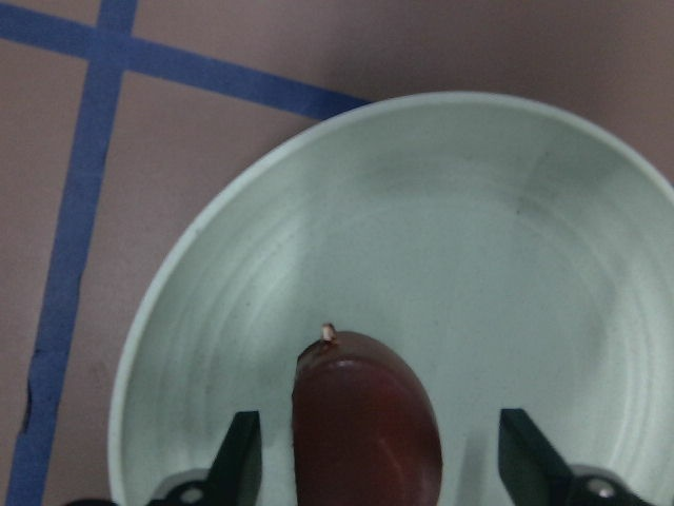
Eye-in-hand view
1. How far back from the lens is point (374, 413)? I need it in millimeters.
123 mm
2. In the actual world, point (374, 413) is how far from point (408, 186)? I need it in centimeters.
7 cm
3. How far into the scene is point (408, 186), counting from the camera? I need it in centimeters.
15 cm
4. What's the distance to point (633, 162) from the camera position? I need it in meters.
0.15 m
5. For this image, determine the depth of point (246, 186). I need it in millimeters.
127 mm
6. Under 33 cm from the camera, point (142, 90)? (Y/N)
Y
